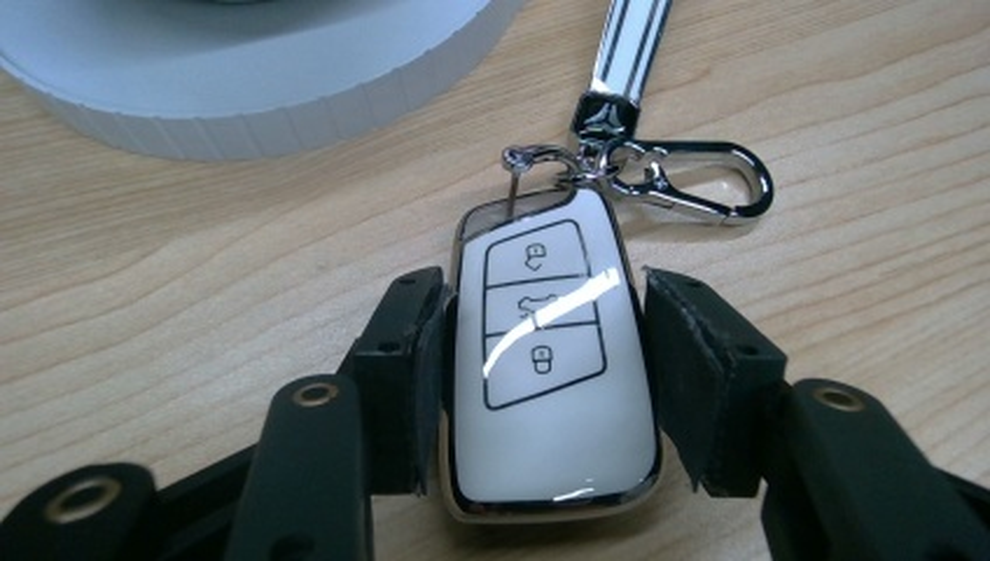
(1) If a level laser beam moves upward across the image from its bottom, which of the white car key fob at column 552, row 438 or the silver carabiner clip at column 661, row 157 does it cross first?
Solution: the white car key fob
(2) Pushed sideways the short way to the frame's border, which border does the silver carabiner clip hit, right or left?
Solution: right
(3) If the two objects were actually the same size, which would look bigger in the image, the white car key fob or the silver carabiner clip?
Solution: the white car key fob
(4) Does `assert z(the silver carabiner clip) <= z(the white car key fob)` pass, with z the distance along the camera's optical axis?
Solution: no
